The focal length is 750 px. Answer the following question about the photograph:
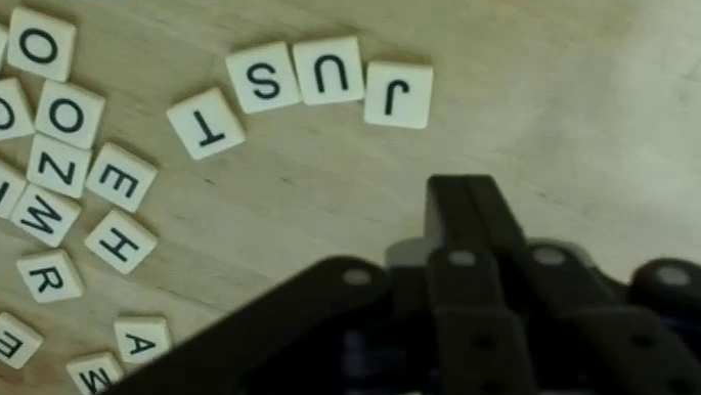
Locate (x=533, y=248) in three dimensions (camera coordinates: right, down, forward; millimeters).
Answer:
(32, 9, 134)

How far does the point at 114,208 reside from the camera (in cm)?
24.9

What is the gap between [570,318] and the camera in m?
0.108

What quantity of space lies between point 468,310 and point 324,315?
0.067 ft

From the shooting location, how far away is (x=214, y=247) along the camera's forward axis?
25.4cm

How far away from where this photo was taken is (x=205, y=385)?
0.314 ft

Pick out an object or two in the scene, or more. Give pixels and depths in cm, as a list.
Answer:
- table [685, 86]: 21.0 cm

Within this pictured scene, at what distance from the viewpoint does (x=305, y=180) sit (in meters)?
0.237

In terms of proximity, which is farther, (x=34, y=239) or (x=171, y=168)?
(x=34, y=239)

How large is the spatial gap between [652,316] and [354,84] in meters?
0.128

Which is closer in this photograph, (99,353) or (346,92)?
(346,92)

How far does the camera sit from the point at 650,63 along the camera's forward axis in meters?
0.208

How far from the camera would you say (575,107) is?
0.711 feet

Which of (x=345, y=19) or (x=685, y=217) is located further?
(x=685, y=217)

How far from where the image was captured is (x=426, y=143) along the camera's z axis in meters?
0.227

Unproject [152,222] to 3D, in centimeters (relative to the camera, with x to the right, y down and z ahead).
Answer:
(-6.7, 0.8, 25.1)

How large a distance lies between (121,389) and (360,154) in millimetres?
145

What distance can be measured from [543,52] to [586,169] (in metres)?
0.040
